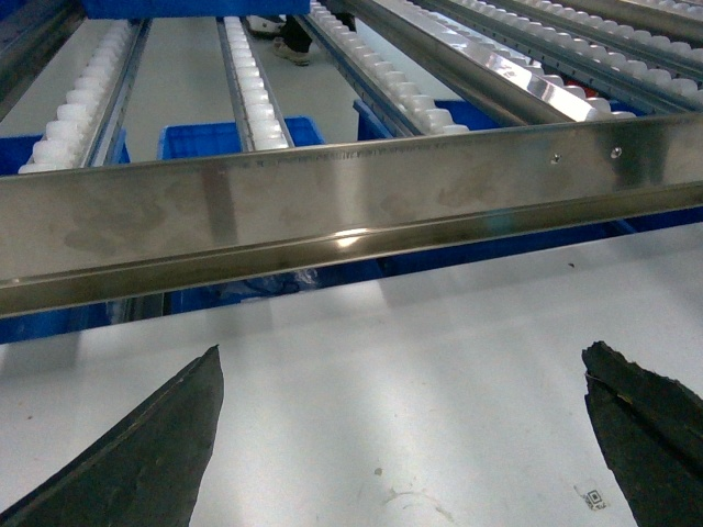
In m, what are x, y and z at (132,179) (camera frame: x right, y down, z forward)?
(-0.128, -0.052, 0.248)

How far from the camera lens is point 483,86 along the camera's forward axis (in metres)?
0.465

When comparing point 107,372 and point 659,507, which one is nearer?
point 659,507

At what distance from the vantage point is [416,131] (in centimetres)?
39.7

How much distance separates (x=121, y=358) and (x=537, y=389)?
0.346 meters

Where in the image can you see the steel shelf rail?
[330,210]

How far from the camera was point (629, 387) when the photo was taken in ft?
0.280

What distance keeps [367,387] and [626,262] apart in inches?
13.00

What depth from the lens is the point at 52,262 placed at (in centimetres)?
26.8

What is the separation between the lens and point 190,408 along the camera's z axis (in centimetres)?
8.6

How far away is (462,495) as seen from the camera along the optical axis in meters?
0.310

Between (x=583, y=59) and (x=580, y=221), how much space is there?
1.148 ft

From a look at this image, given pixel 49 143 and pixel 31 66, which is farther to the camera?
pixel 31 66

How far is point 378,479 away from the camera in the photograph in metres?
0.313

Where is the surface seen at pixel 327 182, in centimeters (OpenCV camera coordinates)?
(-2.1, -5.8, 28.8)

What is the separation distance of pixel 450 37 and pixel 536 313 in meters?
0.339

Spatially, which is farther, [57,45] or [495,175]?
[57,45]

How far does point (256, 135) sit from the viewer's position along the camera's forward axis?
360 mm
